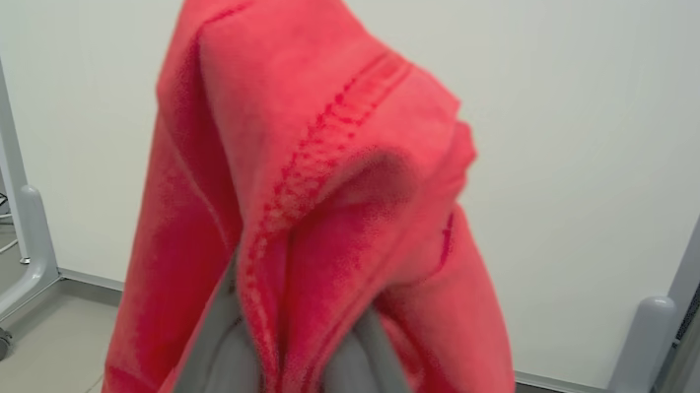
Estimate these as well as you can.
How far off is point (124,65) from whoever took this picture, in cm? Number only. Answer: 65.6
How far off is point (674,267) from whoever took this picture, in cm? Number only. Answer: 61.4
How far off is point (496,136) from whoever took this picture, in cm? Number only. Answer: 59.1
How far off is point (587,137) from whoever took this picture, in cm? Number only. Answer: 57.1
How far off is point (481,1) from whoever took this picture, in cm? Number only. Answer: 53.5
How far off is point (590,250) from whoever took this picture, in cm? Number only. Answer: 62.7
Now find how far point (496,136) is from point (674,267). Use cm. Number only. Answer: 26.8
